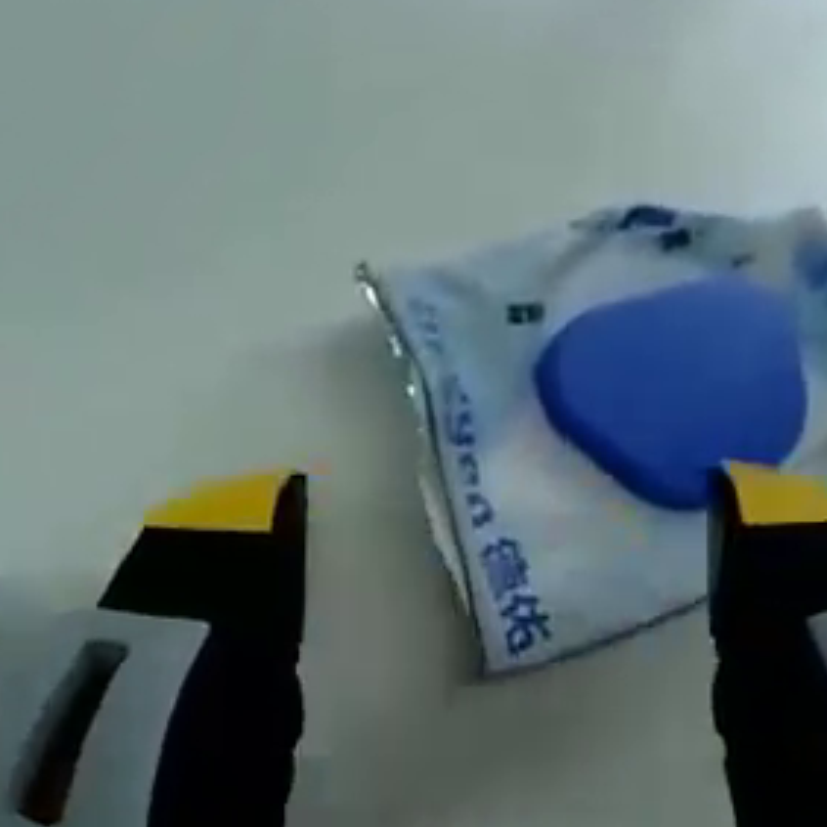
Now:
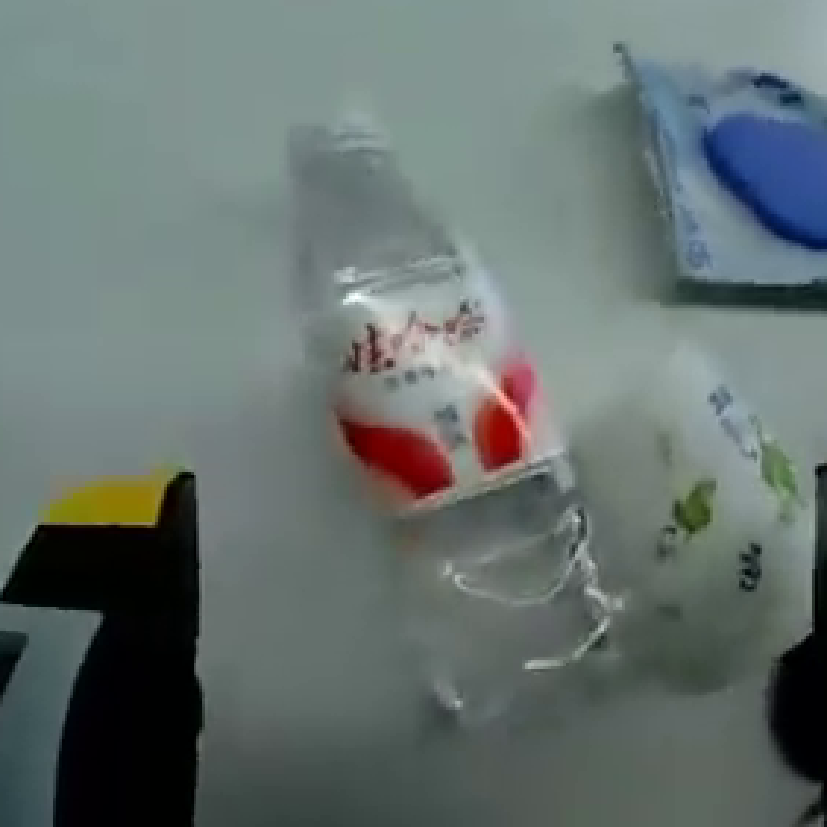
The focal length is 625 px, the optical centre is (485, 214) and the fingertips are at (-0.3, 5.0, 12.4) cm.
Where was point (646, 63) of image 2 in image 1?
[425, 276]
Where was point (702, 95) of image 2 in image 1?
[529, 297]
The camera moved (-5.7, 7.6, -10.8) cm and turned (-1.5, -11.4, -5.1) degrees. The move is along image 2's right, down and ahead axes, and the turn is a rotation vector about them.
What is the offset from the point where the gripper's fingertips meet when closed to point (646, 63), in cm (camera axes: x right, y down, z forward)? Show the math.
Same point in image 1: (425, 276)
Lens distortion: small
Corrected for the turn = (425, 276) rotated by (1.5, 11.4, 5.1) degrees = (545, 259)
Shift in y = 259 − 63 = 196 px
Pixels from centre = 259 − 214 = 45 px
Depth = (focal length × move down − pixels from centre × move ahead) ÷ shift = (625 × 7.6 − 45 × (-10.8)) ÷ 196 = (4750 − (-486)) ÷ 196 = 5236 ÷ 196 = 26.7 cm
Right of the camera ≈ 7.2 cm
Down from the camera ≈ -6.8 cm
From the fingertips = (right, down, depth) − fingertips = (7.2, -6.8, 26.7) − (-0.3, 5.0, 12.4) = (7.5, -11.8, 14.3) cm
Between the fingers? no
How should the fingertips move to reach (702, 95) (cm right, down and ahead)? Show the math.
Same point in image 1: (529, 297)
Lens distortion: small
Corrected for the turn = (529, 297) rotated by (1.5, 11.4, 5.1) degrees = (650, 292)
Shift in y = 292 − 95 = 197 px
Pixels from centre = 292 − 214 = 78 px
Depth = (focal length × move down − pixels from centre × move ahead) ÷ shift = (625 × 7.6 − 78 × (-10.8)) ÷ 197 = (4750 − (-842.4)) ÷ 197 = 5592.4 ÷ 197 = 28.4 cm
Right of the camera ≈ 10.5 cm
Down from the camera ≈ -5.8 cm
From the fingertips = (right, down, depth) − fingertips = (10.5, -5.8, 28.4) − (-0.3, 5.0, 12.4) = (10.8, -10.8, 16.0) cm
Between the fingers? no
